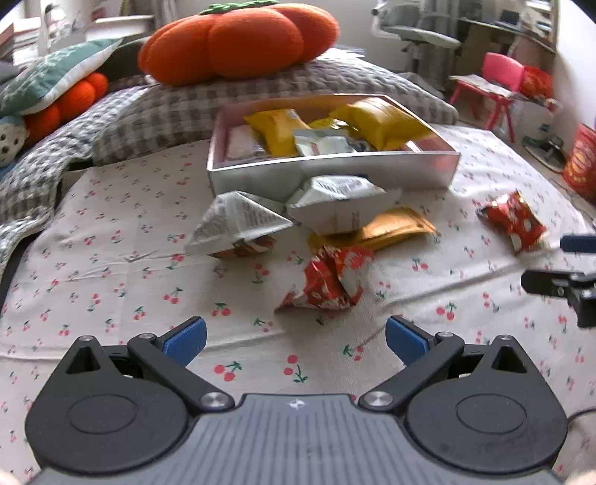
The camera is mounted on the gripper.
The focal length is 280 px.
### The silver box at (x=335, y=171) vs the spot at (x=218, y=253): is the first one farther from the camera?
yes

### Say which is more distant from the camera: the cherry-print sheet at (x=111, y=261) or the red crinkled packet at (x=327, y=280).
the cherry-print sheet

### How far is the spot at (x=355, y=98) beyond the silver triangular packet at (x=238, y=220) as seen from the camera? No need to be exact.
17 cm

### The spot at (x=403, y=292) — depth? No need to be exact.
18 cm

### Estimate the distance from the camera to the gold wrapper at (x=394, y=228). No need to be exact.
21 cm

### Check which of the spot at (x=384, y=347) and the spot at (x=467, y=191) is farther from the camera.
the spot at (x=467, y=191)

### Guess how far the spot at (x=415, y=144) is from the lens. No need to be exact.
28 cm

